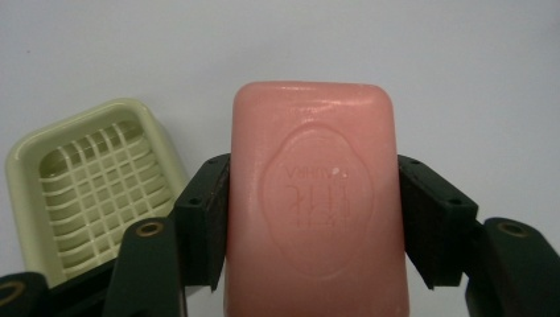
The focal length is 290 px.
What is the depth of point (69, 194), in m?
0.173
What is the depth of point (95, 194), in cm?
17.3
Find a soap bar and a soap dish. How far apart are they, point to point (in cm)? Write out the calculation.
Soap bar: at (316, 255), depth: about 7.6 cm
Soap dish: at (95, 175), depth: about 17.8 cm
Offset in the image plane: about 12.6 cm
Depth offset = 17.8 - 7.6 = 10.2 cm
Total distance = sqrt(offset in the image plane^2 + depth offset^2) = sqrt(12.6^2 + 10.2^2) = 16.2 cm
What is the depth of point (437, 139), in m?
0.214
